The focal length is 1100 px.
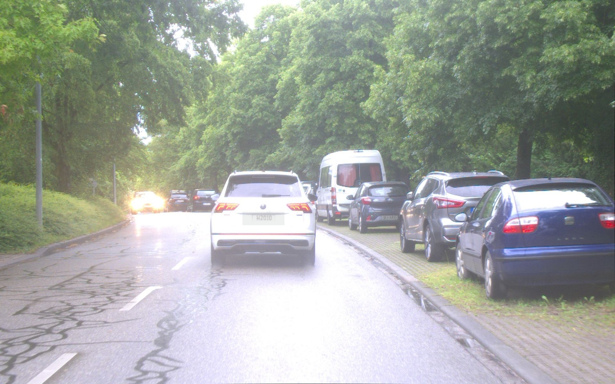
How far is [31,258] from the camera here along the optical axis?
22219mm

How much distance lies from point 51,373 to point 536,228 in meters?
6.16

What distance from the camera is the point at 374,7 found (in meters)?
59.4

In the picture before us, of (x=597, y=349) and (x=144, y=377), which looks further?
(x=597, y=349)

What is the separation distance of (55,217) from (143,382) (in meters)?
21.8

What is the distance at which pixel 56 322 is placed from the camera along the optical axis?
11.4 meters

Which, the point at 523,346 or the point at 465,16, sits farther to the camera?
the point at 465,16

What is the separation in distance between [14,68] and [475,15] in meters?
11.7

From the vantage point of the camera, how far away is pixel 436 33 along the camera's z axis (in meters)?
32.2

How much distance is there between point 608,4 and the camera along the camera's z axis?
2544cm

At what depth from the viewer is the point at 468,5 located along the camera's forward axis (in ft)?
91.5

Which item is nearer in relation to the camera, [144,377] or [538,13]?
[144,377]

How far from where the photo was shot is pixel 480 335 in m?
10.4

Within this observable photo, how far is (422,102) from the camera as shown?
1127 inches

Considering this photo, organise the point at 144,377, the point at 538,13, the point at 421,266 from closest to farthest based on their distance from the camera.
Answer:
the point at 144,377, the point at 421,266, the point at 538,13

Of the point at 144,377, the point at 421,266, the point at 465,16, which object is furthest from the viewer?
the point at 465,16

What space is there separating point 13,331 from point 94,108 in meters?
29.8

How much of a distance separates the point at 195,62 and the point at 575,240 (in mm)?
31713

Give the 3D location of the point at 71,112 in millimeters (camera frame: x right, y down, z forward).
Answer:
(-8987, -2891, 42121)

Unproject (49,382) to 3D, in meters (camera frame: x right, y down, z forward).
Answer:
(-1.88, 1.42, 8.08)

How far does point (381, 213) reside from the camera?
31.2 m

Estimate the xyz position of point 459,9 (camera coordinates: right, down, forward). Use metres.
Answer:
(3.94, -4.55, 28.05)

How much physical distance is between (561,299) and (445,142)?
15714mm
